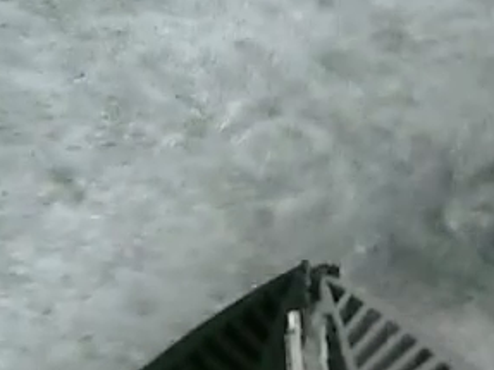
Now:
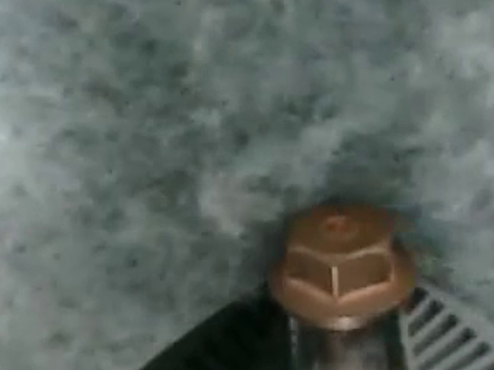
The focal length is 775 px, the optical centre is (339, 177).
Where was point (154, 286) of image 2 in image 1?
[412, 263]
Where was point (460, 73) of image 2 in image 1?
out of view
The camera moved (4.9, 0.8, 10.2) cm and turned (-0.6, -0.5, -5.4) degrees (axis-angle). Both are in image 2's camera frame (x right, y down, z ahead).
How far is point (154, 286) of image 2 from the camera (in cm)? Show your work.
Match in image 1: (412, 263)
Lens distortion: small
Without the rotation = (412, 263) rotated by (0.6, 0.5, 5.4) degrees = (411, 262)
Shift in x = 411 − 154 = 257 px
Pixels from centre = 411 − 339 = 72 px
Depth = (focal length × move right − pixels from centre × move ahead) / shift = (775 × 4.9 − 72 × 10.2) / 257 = (3797.5 − 734.4) / 257 = 3063.1 / 257 = 11.9 cm
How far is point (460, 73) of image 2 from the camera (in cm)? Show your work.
Match in image 1: out of view, so can't triangulate
Depth ≈ 9.9 cm
